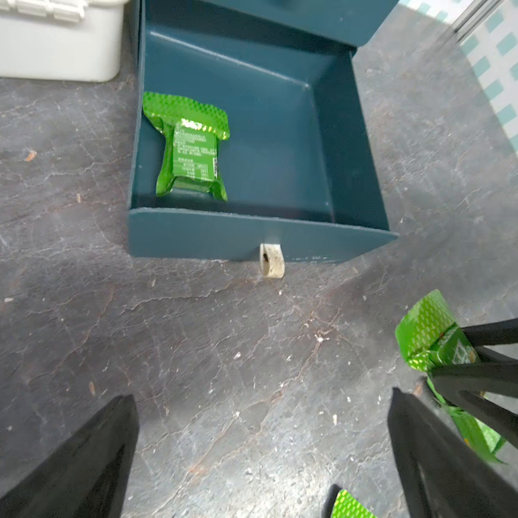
Please report the distance between the fingertips and the pulled-out bottom drawer near x=341, y=147. Round it.
Answer:
25 centimeters.
